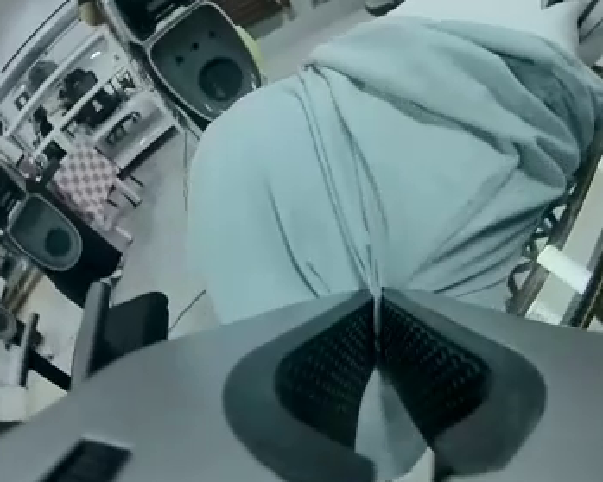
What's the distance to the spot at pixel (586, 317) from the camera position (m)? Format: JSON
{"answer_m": 0.135}

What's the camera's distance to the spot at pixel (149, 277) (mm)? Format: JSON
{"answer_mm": 1772}

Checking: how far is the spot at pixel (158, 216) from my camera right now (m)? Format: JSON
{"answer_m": 2.112}

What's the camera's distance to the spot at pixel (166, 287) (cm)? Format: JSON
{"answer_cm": 163.1}

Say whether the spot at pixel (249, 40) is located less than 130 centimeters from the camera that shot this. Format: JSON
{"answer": false}

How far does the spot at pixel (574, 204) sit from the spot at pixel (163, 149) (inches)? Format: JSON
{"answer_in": 135.9}

